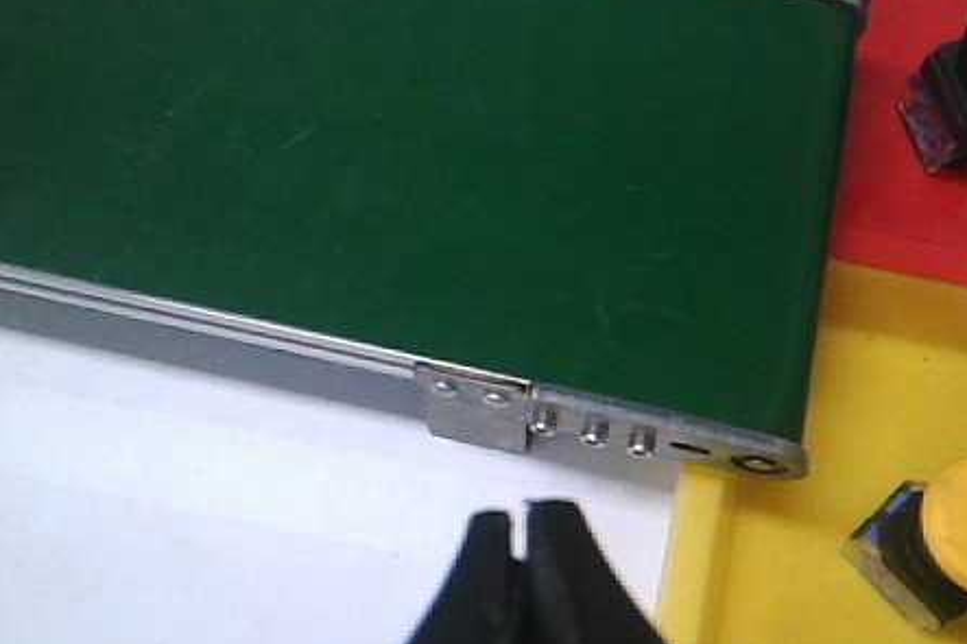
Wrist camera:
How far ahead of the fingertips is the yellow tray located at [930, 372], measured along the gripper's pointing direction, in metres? 0.245 m.
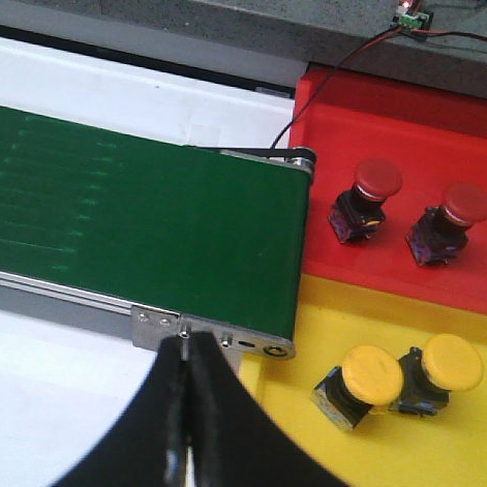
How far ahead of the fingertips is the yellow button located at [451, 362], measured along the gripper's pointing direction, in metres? 0.181 m.
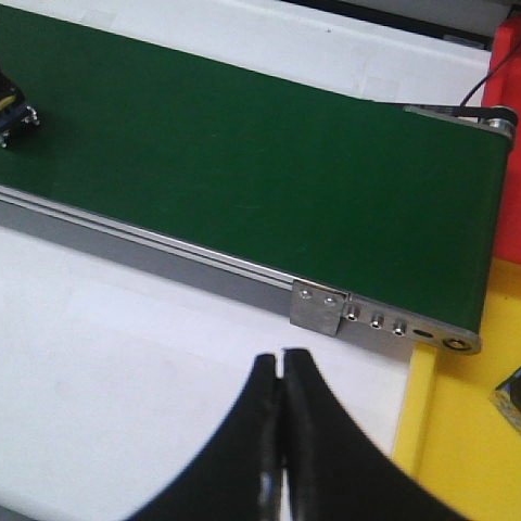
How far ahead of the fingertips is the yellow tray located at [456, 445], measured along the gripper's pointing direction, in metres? 0.179 m.
